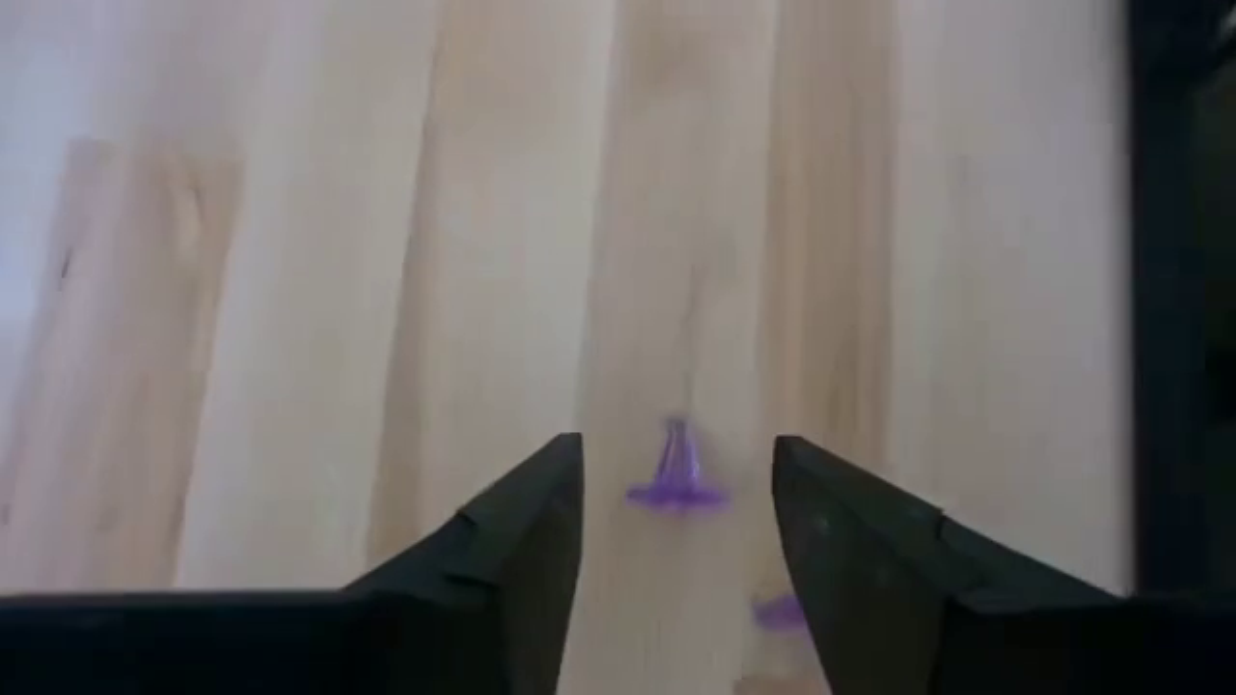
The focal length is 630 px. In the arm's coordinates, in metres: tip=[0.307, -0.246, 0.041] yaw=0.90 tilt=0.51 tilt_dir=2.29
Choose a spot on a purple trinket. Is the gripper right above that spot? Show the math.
Purple trinket: pixel (674, 475)
Going straight down, the gripper lands at: (647, 459)
Offset right in the image ≈ 0.007 m
Offset up in the image ≈ -0.004 m
Image right, in the arm's axes = (cos(yaw), sin(yaw)) = (cos(0.90), sin(0.90)) = (0.622, 0.783)
Image up, in the arm's axes = (-sin(yaw), cos(yaw)) = (-0.783, 0.622)
Move = offset right × image right + offset up × image up = 0.007 × (0.622, 0.783) + (-0.004) × (-0.783, 0.622) = (0.007, 0.003) m
New position = tip + move = (0.307, -0.246) + (0.007, 0.003) = (0.314, -0.243) m
Distance to move = √(0.007² + 0.003²) = 0.008 m
Lined up (within 0.02 m)? 0.008 < 0.02, so yes
